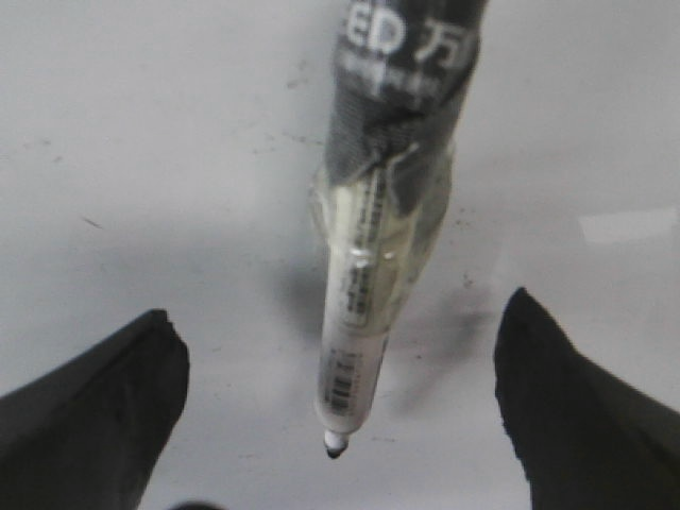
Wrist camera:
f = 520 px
So how far away from us is the board at (160,137) in this picture? (in inches) No need to be exact.
=> 4in
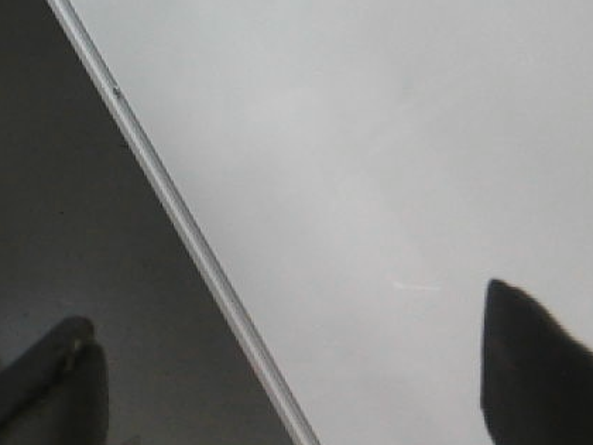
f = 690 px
So how far away from us is the floor at (9,160) in this picture? (in inches) No need to be exact.
=> 38in
